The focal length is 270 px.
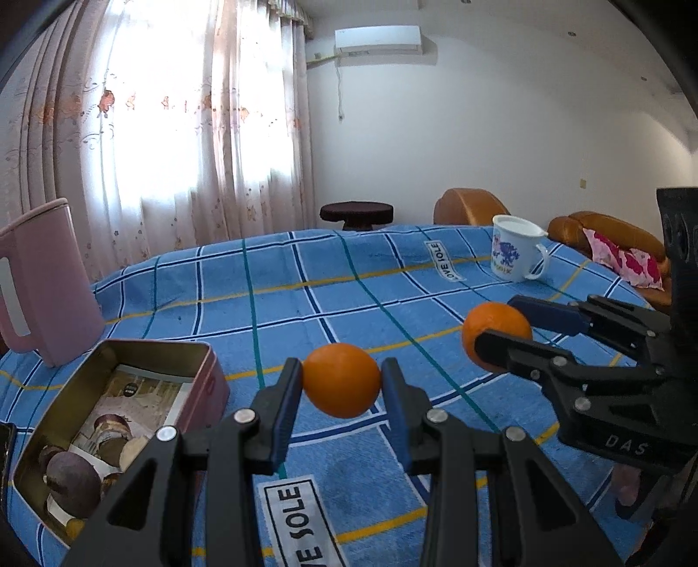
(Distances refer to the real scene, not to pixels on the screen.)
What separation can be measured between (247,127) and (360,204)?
118.5cm

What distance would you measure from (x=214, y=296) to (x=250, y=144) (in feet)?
5.136

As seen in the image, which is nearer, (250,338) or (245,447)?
(245,447)

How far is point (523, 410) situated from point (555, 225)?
263.9 cm

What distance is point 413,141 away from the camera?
2.079 m

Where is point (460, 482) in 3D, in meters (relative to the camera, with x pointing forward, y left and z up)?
(0.049, -0.029, -0.046)

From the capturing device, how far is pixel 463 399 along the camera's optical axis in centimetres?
19.5

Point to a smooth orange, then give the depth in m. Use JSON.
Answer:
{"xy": [341, 380], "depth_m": 0.111}

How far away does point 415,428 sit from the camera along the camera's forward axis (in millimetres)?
74

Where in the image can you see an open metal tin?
(109, 418)

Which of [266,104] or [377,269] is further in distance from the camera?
[266,104]

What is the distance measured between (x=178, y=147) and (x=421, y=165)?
2.007 metres

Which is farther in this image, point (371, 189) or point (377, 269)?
point (371, 189)

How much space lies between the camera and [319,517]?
0.118 meters

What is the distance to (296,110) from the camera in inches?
73.90

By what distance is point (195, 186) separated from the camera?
45.02 inches

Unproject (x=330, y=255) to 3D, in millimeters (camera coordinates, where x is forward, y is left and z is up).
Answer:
(404, 16, 65)

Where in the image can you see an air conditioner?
[377,39]

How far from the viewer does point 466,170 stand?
2065mm

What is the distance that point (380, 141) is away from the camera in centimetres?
215.4

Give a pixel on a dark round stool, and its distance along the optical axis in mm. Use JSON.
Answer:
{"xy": [356, 214], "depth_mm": 2006}
